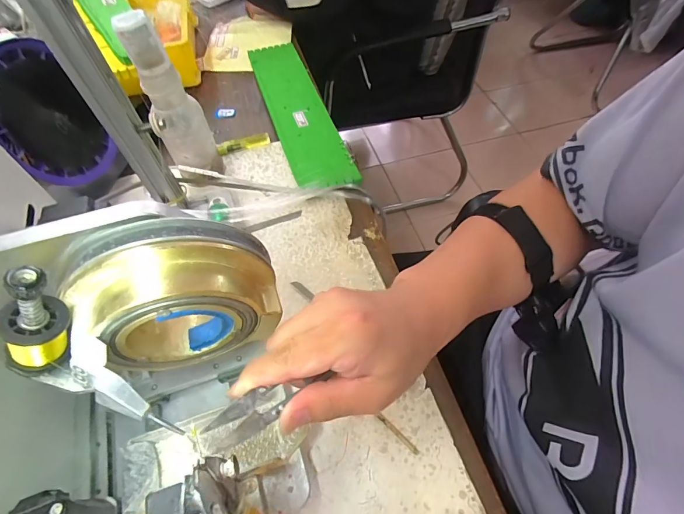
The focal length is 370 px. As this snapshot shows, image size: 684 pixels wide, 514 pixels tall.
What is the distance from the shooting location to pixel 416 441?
0.317m

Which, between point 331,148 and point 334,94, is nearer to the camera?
point 331,148

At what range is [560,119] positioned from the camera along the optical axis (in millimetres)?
1491

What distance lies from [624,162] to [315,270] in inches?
11.43

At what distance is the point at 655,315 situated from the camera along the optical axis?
0.235m

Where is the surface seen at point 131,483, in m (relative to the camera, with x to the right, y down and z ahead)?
(-0.151, 0.163, 0.264)

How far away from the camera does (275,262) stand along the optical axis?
424 millimetres

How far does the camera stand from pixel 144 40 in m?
0.341

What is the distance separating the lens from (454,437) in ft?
1.051

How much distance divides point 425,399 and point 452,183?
119.1 cm

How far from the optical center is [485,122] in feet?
5.453

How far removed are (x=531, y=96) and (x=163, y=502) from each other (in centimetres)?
187.9

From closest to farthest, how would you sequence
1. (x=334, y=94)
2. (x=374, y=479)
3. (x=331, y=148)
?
1. (x=374, y=479)
2. (x=331, y=148)
3. (x=334, y=94)

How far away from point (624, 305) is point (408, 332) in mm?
159

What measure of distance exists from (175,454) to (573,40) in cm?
225.8

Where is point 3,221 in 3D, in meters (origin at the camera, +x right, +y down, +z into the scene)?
(-0.445, -0.047, 0.483)

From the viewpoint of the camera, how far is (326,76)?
822 mm

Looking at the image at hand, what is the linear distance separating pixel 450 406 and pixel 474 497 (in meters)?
0.070

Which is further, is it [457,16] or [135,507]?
[457,16]

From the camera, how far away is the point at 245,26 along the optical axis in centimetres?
66.2

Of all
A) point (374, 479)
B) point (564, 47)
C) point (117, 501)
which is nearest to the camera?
point (117, 501)

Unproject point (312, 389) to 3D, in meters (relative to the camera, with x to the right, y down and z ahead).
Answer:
(-0.018, 0.079, 0.218)

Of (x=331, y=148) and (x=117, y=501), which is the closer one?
(x=117, y=501)
